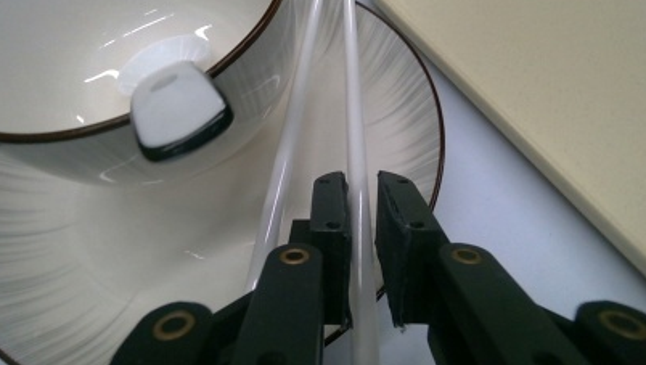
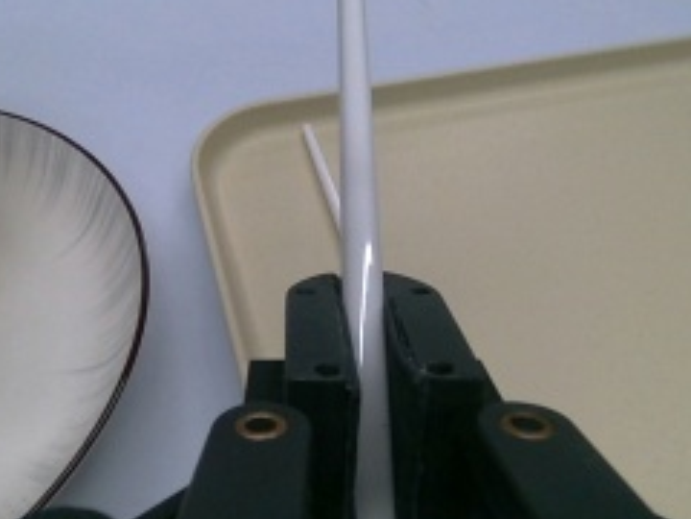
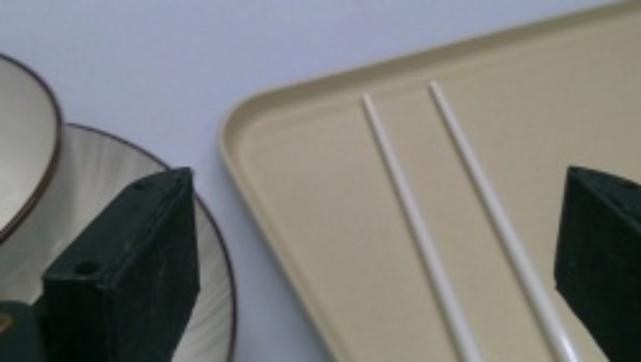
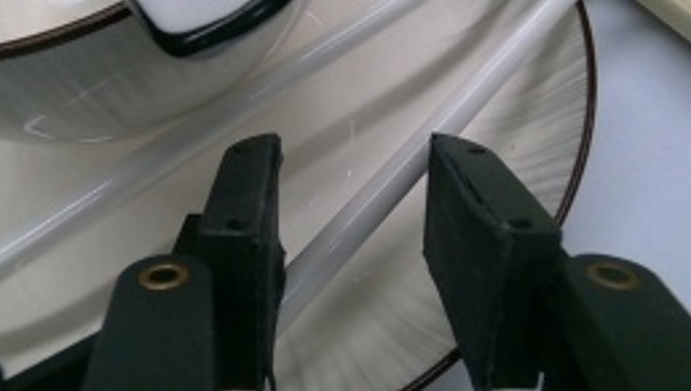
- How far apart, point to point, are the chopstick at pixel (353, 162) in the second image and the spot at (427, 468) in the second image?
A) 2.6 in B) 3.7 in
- A
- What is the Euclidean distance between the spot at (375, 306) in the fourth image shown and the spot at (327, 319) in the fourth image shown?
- 0.4 in
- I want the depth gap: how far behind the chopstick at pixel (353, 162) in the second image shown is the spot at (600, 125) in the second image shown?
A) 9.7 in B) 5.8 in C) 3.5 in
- B
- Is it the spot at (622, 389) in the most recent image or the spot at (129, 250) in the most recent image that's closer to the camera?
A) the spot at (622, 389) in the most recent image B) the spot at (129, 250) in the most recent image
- A
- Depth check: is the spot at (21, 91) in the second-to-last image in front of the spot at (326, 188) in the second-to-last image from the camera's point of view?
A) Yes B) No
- A
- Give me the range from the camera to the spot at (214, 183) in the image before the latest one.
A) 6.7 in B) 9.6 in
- B
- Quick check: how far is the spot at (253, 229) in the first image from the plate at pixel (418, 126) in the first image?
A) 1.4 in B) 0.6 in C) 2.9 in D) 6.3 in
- C
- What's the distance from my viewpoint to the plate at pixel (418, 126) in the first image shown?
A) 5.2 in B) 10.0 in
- A
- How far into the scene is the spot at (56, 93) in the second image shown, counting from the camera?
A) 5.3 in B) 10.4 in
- B
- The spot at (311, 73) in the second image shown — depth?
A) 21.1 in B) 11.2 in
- B
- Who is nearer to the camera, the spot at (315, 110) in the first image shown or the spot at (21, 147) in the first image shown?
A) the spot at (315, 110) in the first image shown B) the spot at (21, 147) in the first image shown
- B
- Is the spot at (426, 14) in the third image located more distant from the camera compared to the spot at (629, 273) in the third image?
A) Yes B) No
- A
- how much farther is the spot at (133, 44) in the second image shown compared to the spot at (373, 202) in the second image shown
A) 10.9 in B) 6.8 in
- B
